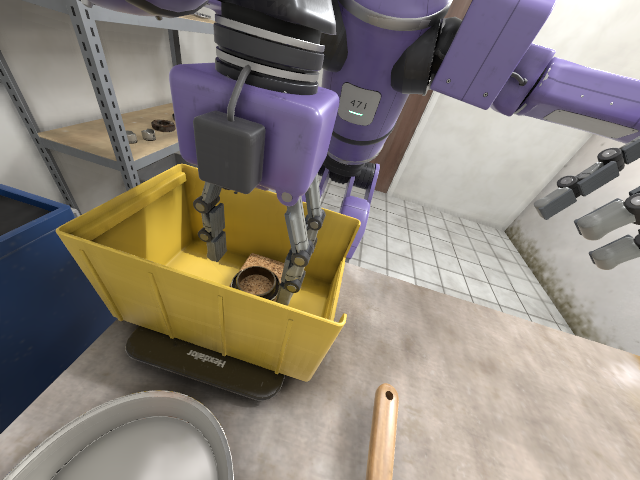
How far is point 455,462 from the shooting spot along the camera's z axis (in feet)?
0.82

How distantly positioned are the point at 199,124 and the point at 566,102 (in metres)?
0.59

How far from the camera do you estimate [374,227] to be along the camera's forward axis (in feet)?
6.66

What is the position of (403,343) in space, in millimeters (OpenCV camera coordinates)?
(119, 147, 342)

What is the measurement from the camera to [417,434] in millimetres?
262

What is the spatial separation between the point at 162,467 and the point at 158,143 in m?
1.27

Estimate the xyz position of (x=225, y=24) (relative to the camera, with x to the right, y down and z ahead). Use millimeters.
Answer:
(-47, -108, 121)

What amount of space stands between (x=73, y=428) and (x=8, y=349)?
0.19 meters

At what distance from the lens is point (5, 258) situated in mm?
243

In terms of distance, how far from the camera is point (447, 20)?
0.43 metres

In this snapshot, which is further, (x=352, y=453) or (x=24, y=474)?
(x=352, y=453)

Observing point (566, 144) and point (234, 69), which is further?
point (566, 144)

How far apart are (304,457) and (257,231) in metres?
0.25

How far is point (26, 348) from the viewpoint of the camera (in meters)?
0.29

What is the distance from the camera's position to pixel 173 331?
25.1 centimetres

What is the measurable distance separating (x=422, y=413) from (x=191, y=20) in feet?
4.93

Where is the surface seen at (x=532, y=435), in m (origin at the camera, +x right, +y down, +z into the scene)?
(0.254, 0.233, 0.287)

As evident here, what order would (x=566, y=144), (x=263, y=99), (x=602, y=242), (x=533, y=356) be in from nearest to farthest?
(x=263, y=99) → (x=533, y=356) → (x=602, y=242) → (x=566, y=144)

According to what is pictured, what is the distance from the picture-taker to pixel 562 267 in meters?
1.81

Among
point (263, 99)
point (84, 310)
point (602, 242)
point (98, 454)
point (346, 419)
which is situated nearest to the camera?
point (263, 99)

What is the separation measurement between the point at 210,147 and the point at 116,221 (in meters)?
0.17

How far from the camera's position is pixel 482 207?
242.9 centimetres

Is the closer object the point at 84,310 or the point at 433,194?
the point at 84,310
